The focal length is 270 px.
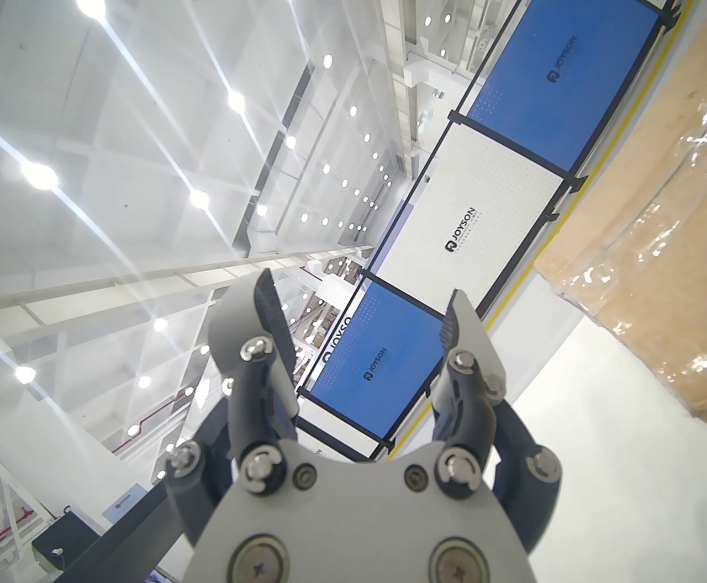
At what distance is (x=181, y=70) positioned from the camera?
5.778 metres

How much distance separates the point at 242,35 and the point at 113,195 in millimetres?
5205

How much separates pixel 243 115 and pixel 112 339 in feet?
25.425

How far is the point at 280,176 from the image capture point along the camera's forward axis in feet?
34.901

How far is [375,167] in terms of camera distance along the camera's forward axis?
13.533 m

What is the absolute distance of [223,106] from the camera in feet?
23.500

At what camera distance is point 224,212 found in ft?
30.861

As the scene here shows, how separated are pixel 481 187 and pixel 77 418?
39.514 ft

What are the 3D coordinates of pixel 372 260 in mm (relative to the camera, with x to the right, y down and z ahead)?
(103, -276, 2364)

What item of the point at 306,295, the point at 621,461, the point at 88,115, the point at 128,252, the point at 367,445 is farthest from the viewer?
the point at 306,295

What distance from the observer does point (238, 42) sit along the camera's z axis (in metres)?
6.389

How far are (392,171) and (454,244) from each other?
12746 millimetres

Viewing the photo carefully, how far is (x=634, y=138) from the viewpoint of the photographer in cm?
22.5

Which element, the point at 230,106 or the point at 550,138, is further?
the point at 230,106

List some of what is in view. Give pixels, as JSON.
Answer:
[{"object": "box", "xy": [641, 265]}]

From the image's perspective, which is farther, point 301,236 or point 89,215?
point 301,236

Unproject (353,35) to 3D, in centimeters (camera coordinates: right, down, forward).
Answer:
(-30.4, -925.9, 901.8)

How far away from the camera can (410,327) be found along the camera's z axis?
2.420 m
